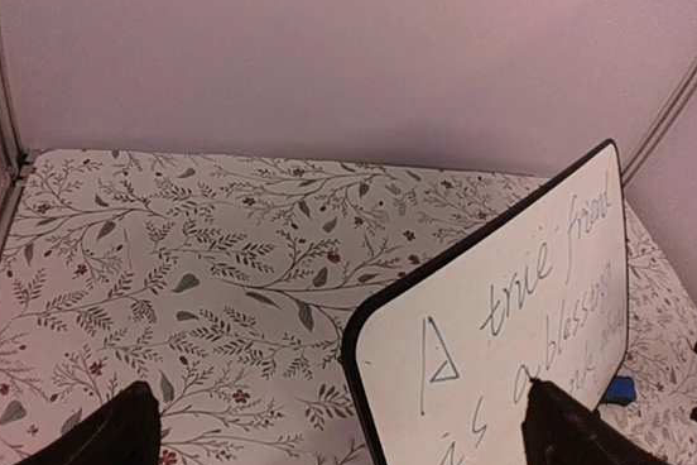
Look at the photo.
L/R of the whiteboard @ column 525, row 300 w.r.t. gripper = right
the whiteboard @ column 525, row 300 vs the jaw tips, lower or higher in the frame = higher
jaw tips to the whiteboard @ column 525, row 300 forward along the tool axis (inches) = 6
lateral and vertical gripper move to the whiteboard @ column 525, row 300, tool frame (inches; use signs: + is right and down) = [5, 4]
